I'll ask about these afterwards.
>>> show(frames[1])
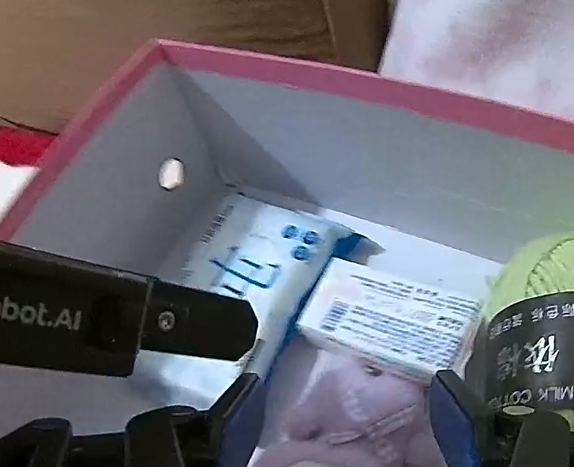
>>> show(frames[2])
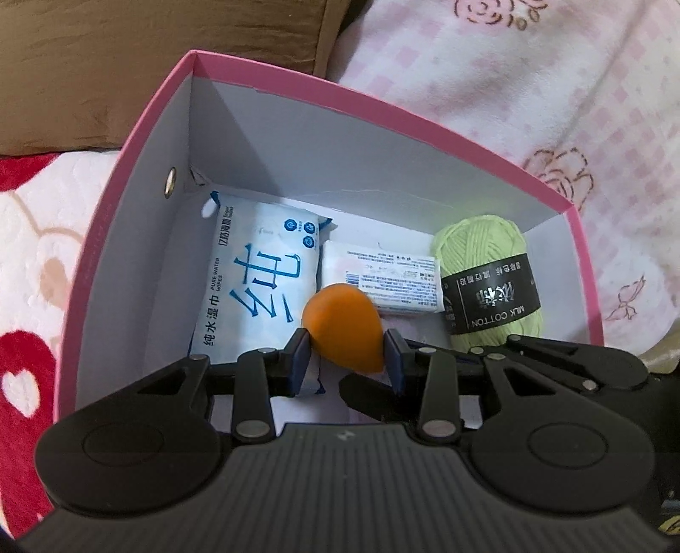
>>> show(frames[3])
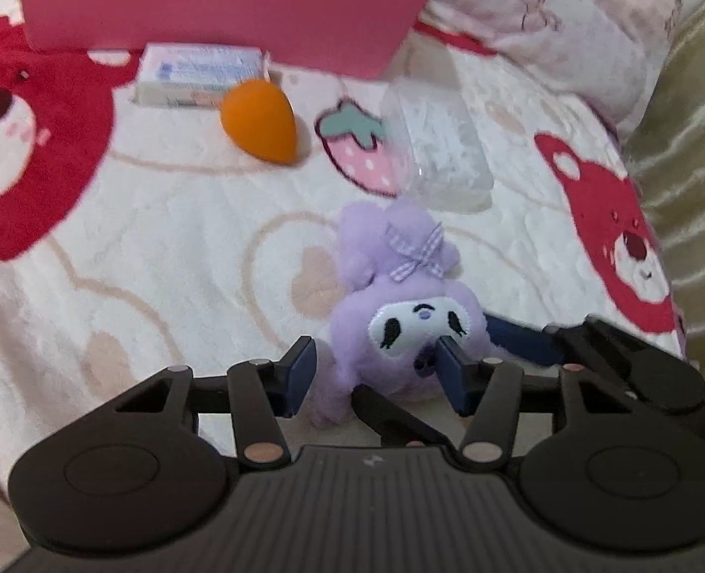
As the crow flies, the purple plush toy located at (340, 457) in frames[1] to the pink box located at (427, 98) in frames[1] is 0.143 m.
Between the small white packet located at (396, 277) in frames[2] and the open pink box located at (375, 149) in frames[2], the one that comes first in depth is the open pink box.
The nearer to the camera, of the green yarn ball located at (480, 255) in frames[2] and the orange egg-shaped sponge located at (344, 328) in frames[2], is the orange egg-shaped sponge.
